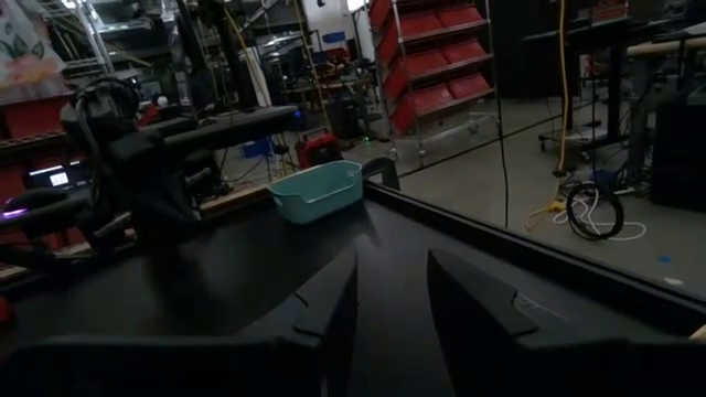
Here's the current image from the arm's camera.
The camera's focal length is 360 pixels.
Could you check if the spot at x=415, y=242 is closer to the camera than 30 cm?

No.

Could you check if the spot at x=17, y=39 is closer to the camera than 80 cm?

No.

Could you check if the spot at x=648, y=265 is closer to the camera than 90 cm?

No.

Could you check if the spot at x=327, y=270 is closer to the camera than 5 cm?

No.

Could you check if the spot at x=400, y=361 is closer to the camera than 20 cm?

No.

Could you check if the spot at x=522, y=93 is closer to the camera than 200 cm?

No.

